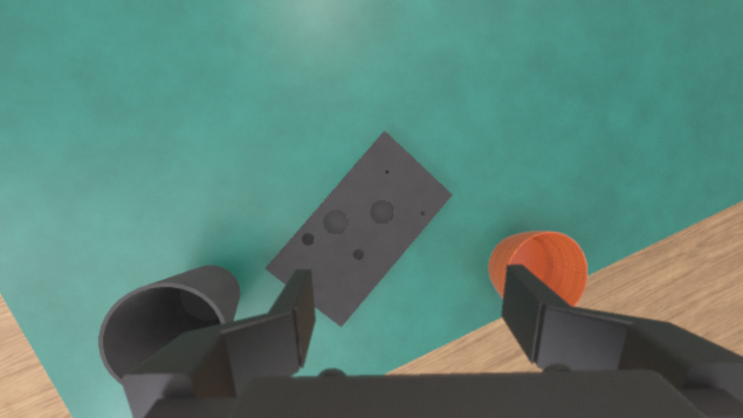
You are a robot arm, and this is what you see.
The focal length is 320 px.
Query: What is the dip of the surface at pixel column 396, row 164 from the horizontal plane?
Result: around 0°
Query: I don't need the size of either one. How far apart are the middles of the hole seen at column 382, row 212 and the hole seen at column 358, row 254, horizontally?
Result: around 55 millimetres
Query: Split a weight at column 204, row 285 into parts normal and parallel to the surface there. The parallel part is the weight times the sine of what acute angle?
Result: around 83°
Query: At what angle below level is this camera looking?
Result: around 79°
